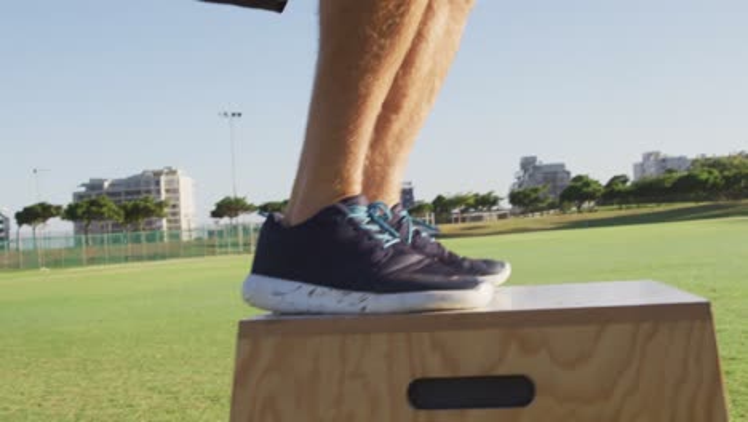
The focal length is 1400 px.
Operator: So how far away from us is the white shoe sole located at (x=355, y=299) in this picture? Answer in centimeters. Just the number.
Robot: 164
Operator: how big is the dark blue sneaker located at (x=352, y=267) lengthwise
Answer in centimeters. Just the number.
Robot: 29
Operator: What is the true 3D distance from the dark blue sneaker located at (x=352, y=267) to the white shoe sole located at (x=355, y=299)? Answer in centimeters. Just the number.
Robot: 5
